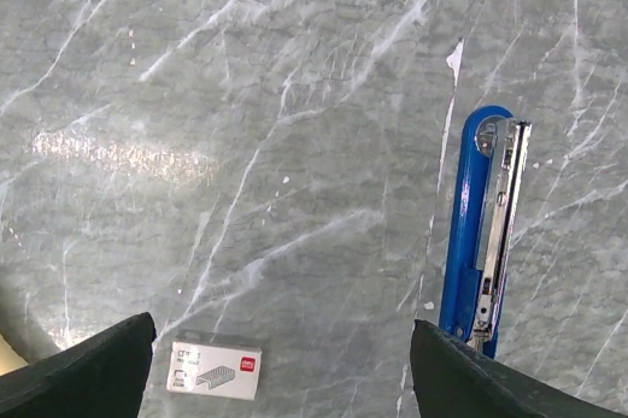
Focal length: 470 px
Input: Relative to the gripper, how far over to the left or right is the stapler seen at (473,234) (cm)?
Output: right 11.7
Input: How far forward must the end effector still travel before its fingertips draw even with the stapler seen at (473,234) (cm)? Number only.
Output: 13.5
